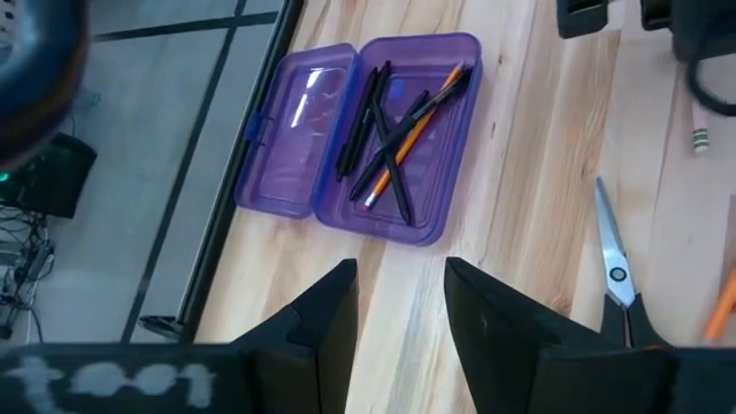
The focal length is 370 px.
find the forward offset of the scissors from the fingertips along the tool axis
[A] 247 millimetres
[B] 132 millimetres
B
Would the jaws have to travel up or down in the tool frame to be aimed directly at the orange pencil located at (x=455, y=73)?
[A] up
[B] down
A
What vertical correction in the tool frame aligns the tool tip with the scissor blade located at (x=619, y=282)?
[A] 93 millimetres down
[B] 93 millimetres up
A
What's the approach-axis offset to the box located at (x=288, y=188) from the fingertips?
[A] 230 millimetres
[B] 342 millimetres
B
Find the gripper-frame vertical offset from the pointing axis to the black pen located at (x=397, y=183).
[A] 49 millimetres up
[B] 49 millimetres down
B
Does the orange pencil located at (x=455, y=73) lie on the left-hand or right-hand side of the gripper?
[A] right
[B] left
A
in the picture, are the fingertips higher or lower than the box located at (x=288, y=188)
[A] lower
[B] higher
A
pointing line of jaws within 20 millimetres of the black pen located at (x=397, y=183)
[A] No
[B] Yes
A
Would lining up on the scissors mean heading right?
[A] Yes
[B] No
A
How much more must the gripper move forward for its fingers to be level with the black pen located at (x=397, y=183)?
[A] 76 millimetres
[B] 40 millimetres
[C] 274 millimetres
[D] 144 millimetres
C
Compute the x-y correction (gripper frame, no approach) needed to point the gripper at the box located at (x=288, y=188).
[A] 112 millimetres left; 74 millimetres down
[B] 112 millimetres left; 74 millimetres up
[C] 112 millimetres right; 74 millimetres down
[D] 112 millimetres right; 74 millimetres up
A
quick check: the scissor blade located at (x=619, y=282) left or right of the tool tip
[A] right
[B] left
A
